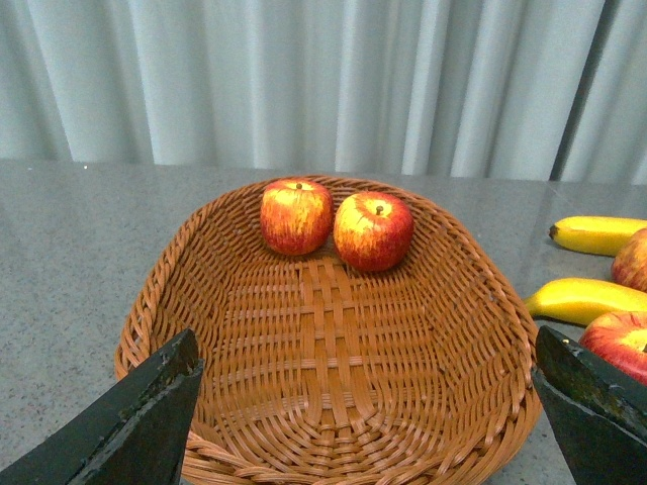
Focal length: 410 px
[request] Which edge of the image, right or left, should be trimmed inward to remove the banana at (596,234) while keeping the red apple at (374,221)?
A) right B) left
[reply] A
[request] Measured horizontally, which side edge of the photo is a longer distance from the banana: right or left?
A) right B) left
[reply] B
